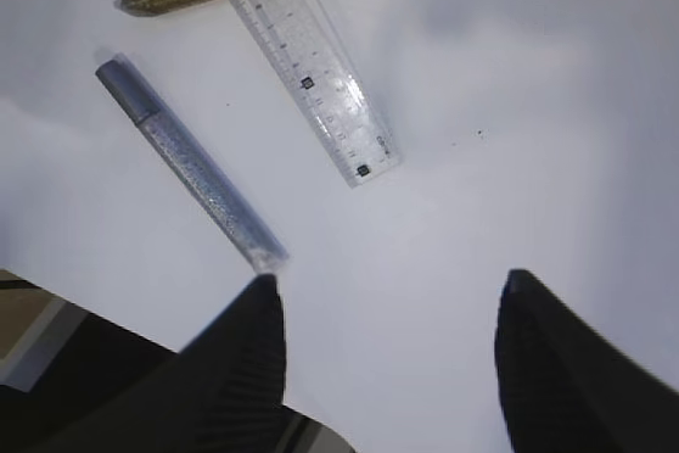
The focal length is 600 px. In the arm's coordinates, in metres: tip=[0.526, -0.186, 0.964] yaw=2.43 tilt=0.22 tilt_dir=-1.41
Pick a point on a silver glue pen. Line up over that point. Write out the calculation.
Silver glue pen: pixel (189, 161)
Spot straight below the gripper: (439, 118)
Gap right in the picture ~ -0.123 m
Gap up in the picture ~ -0.023 m
Picture right, in the arm's axes = (cos(yaw), sin(yaw)) = (cos(2.43), sin(2.43)) = (-0.757, 0.653)
Picture up, in the arm's axes = (-sin(yaw), cos(yaw)) = (-0.653, -0.757)
Move = gap right * picture right + gap up * picture up = -0.123 * (-0.757, 0.653) + (-0.023) * (-0.653, -0.757) = (0.108, -0.063) m
Goal = tip + move = (0.526, -0.186) + (0.108, -0.063) = (0.634, -0.249) m
Length of the move = sqrt(0.108**2 + (-0.063)**2) = 0.125 m
Lined up to begin with (within 0.02 m)? 0.125 >= 0.02, so no
